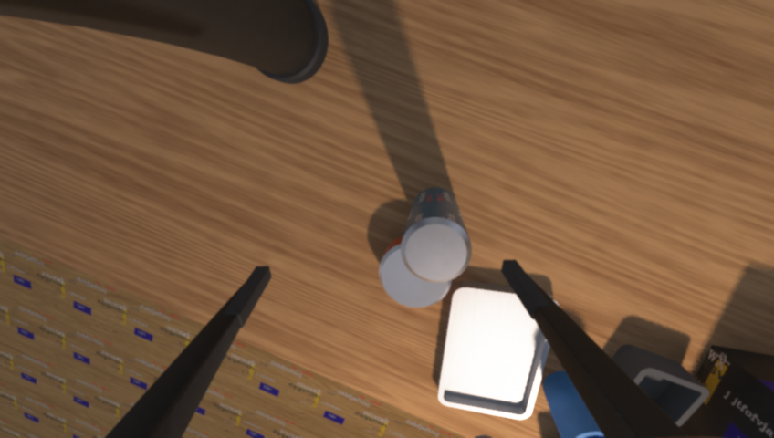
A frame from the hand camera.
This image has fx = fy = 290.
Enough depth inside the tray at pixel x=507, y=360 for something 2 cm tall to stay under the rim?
no
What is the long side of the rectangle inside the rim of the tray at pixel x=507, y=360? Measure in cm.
17
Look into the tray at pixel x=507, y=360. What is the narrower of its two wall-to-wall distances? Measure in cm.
11
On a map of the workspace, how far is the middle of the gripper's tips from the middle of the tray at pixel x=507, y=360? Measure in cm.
23
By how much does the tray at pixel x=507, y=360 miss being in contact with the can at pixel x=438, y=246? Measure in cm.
7
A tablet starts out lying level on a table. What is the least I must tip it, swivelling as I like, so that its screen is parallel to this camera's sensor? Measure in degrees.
18
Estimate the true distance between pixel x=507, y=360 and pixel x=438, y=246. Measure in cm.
26
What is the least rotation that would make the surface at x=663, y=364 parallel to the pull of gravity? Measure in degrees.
0
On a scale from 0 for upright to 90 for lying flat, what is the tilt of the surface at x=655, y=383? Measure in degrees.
90
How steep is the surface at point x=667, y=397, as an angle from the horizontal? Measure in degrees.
90
